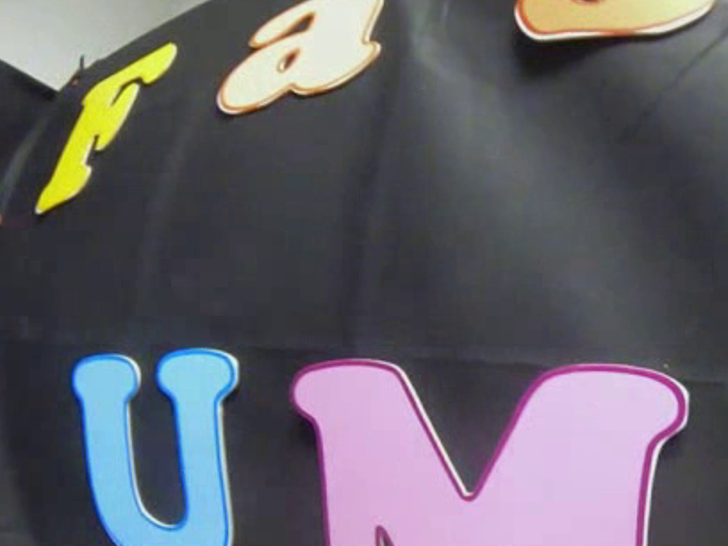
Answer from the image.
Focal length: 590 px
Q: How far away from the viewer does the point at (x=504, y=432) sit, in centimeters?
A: 42.3 centimeters or so.
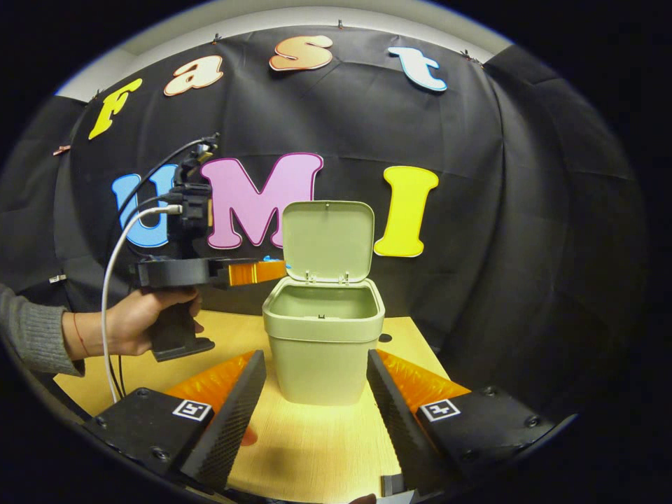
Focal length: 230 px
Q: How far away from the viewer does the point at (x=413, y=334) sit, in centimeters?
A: 71.0 centimeters or so.
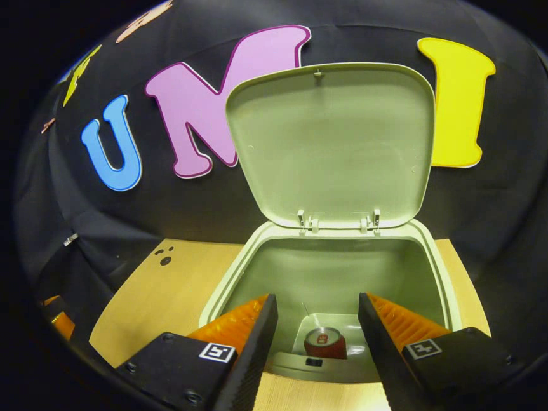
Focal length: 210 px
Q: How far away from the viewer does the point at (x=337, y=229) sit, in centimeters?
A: 24.7 centimeters or so.
